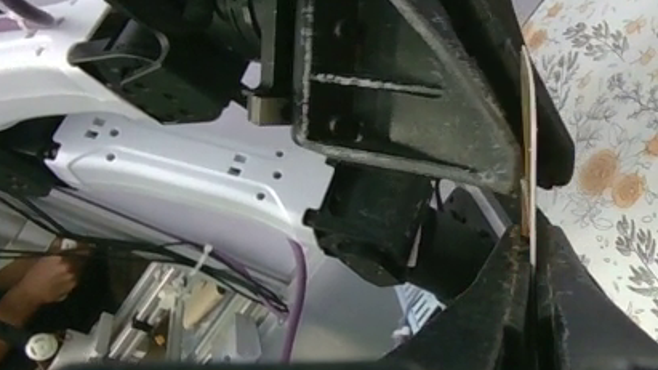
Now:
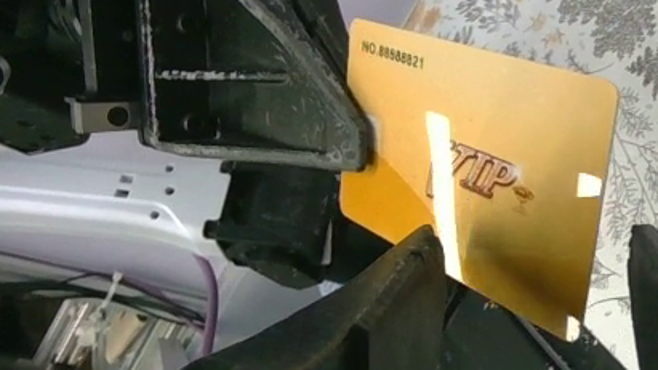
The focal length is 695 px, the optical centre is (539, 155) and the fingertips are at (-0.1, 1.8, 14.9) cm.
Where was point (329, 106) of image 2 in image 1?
[486, 127]
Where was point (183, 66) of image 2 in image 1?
[337, 70]
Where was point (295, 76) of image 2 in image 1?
[452, 93]
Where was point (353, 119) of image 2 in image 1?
[510, 143]
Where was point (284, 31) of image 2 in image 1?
[445, 49]
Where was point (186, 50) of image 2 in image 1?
[338, 54]
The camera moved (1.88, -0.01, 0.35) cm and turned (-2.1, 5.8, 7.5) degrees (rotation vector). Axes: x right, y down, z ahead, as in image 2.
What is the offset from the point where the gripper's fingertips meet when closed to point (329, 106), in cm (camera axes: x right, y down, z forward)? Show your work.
Same point in image 1: (486, 127)
Lens distortion: small
Without the rotation = (486, 127) rotated by (2.1, -5.8, -7.5) degrees = (410, 113)
Shift in x = 410 - 329 = 81 px
Pixels from centre = 410 - 539 = -129 px
Depth = (focal length * move right - pixels from centre * move ahead) / shift = (695 * 1.88 - (-129) * 0.35) / 81 = (1306.6 - (-45.15)) / 81 = 1351.75 / 81 = 16.7 cm
Right of the camera = (x - centre x) * depth / focal length = (329 - 539) * 16.7 / 695 = -5.0 cm
Down from the camera = (y - centre y) * depth / focal length = (106 - 155) * 16.7 / 695 = -1.2 cm
From the fingertips = (right, down, depth) - fingertips = (-5.0, -1.2, 16.7) - (-0.1, 1.8, 14.9) = (-4.9, -3.0, 1.8) cm
Between the fingers? no
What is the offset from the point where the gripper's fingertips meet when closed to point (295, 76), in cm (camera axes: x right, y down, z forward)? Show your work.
Same point in image 1: (452, 93)
Lens distortion: small
Without the rotation = (452, 93) rotated by (2.1, -5.8, -7.5) degrees = (370, 83)
Shift in x = 370 - 295 = 75 px
Pixels from centre = 370 - 539 = -169 px
Depth = (focal length * move right - pixels from centre * move ahead) / shift = (695 * 1.88 - (-169) * 0.35) / 75 = (1306.6 - (-59.15)) / 75 = 1365.75 / 75 = 18.2 cm
Right of the camera = (x - centre x) * depth / focal length = (295 - 539) * 18.2 / 695 = -6.4 cm
Down from the camera = (y - centre y) * depth / focal length = (76 - 155) * 18.2 / 695 = -2.1 cm
From the fingertips = (right, down, depth) - fingertips = (-6.4, -2.1, 18.2) - (-0.1, 1.8, 14.9) = (-6.3, -3.9, 3.3) cm
Between the fingers? no
